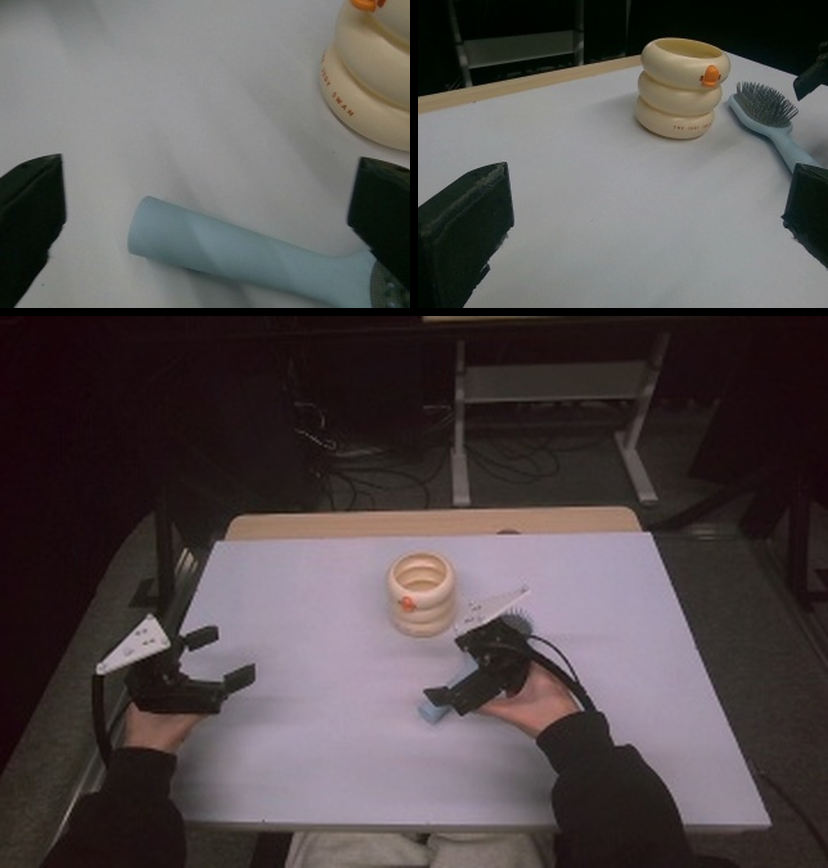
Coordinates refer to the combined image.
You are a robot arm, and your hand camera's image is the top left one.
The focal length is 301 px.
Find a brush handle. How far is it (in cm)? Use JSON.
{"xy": [229, 249], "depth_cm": 14.4}
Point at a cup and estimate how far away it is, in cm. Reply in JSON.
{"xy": [409, 86], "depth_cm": 13.8}
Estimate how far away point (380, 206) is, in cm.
7.6
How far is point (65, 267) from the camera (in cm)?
16.7
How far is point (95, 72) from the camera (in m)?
0.24
